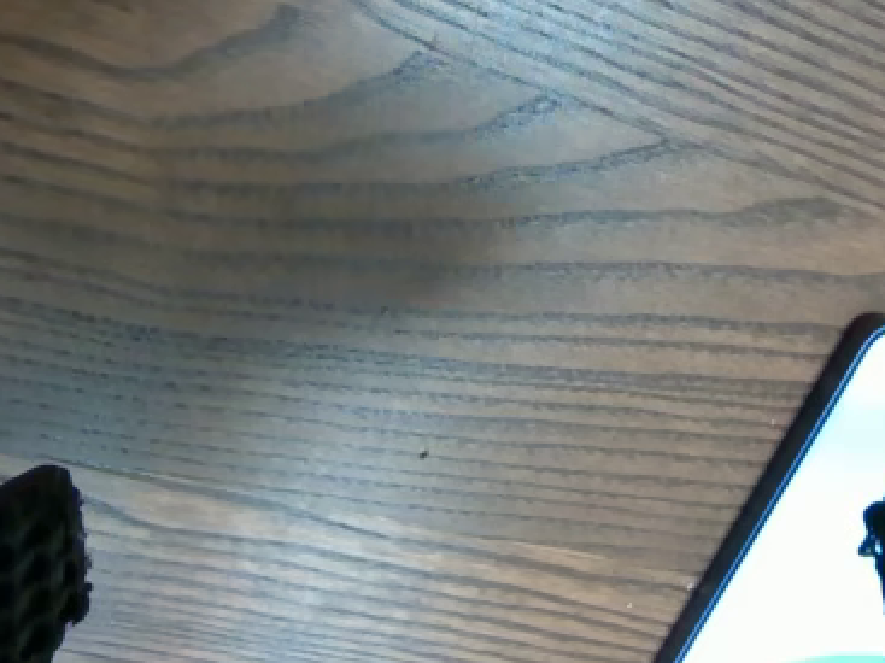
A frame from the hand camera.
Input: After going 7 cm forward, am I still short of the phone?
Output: Yes
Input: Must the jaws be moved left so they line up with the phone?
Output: No
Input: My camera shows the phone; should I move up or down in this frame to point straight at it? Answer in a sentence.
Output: Go down to aim at the phone.
